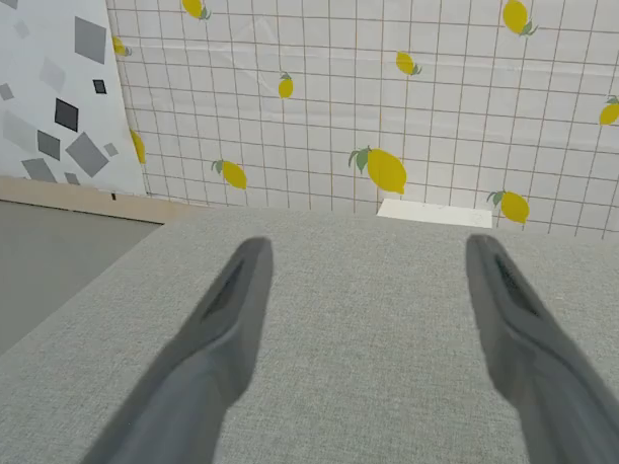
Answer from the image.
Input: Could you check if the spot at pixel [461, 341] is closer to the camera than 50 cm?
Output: yes
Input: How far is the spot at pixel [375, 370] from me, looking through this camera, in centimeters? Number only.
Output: 30.0
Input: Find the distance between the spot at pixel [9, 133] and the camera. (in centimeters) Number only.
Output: 128.1
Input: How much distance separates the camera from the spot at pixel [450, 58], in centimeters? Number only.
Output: 86.8
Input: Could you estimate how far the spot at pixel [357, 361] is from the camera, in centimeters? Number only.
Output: 30.8
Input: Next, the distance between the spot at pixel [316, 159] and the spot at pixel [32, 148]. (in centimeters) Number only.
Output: 74.2
